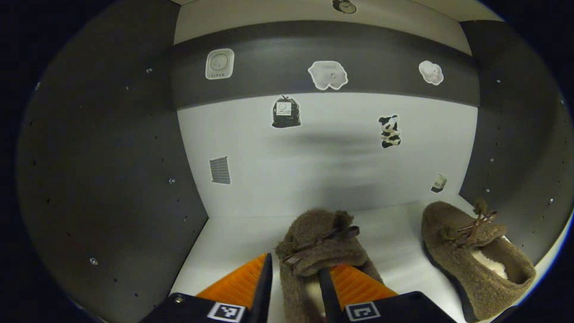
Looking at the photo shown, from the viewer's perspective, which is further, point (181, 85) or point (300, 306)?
point (181, 85)

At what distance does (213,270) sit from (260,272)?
133 millimetres

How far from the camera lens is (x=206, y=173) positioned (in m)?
0.238

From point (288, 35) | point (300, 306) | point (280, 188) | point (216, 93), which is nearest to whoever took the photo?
point (300, 306)

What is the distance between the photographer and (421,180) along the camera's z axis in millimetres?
232

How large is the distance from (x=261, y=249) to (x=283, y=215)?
6.6cm

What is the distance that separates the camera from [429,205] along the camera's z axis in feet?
0.698

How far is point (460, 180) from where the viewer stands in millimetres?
230

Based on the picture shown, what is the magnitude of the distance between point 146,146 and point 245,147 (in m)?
0.113

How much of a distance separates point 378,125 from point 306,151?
93 millimetres

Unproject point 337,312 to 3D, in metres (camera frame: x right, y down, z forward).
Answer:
(0.022, 0.078, 0.059)

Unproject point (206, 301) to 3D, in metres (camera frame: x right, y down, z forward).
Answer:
(-0.038, 0.070, 0.057)

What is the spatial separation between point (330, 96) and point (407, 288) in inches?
10.13

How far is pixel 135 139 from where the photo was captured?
0.134 metres

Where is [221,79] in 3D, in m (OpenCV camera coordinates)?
(-0.073, -0.104, 0.185)

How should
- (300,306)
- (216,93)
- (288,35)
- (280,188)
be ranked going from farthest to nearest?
(280,188) > (216,93) > (288,35) > (300,306)

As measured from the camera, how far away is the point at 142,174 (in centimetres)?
14.4

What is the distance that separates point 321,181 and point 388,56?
0.638 feet

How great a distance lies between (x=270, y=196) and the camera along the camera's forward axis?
250 millimetres

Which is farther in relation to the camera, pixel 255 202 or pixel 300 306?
pixel 255 202

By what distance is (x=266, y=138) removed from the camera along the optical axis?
8.42 inches

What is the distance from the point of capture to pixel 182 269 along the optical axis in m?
0.174

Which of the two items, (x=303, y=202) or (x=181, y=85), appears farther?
(x=303, y=202)
